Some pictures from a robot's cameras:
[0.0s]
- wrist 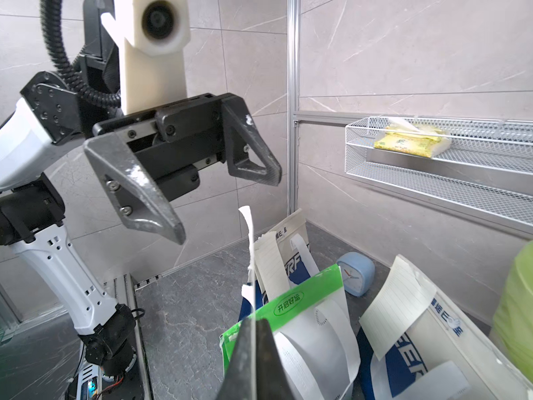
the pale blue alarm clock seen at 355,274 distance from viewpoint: 609 millimeters
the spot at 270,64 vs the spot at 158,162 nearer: The spot at 158,162
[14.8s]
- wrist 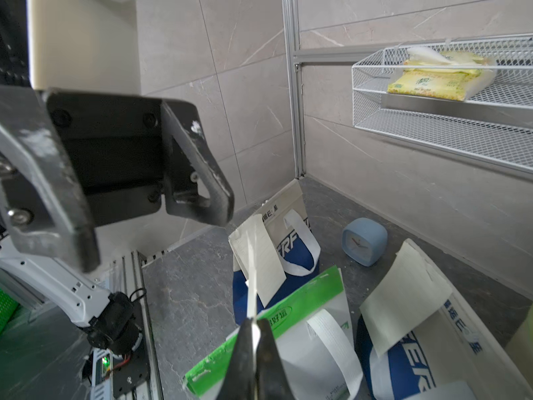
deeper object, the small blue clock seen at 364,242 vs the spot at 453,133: The small blue clock seen at 364,242
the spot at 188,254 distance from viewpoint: 711 millimeters
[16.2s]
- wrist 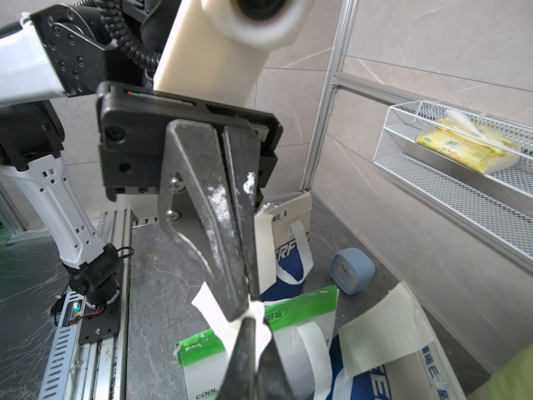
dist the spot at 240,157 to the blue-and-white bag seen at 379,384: 355 millimeters
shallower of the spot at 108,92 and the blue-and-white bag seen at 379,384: The spot at 108,92
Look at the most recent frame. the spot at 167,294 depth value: 536 millimeters
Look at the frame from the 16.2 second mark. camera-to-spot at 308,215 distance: 476 millimeters
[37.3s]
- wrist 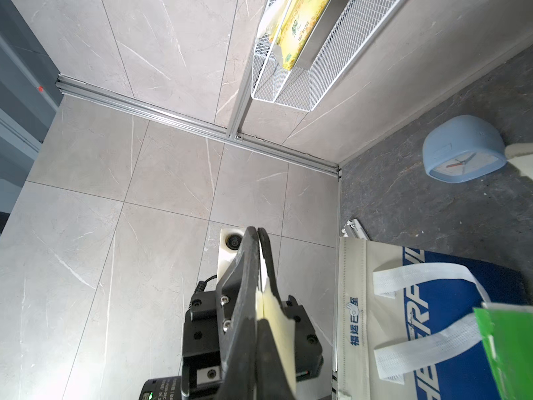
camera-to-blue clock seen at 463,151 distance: 359 millimeters
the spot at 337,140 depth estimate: 746 millimeters
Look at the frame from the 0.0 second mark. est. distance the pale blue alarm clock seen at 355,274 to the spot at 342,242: 246 millimeters
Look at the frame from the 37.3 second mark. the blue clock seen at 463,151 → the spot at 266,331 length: 428 millimeters
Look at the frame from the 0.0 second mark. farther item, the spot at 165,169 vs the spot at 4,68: The spot at 4,68
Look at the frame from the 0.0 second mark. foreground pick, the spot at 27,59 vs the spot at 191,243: The spot at 27,59
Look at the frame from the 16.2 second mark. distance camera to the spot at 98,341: 440 millimeters
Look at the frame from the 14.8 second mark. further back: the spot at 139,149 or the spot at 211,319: The spot at 211,319
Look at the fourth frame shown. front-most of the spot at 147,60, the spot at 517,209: The spot at 517,209
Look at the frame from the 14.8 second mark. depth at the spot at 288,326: 253 millimeters
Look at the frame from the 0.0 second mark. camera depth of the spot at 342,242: 848 millimeters
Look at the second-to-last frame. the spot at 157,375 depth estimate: 412 millimeters
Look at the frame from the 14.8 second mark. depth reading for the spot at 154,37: 570 millimeters
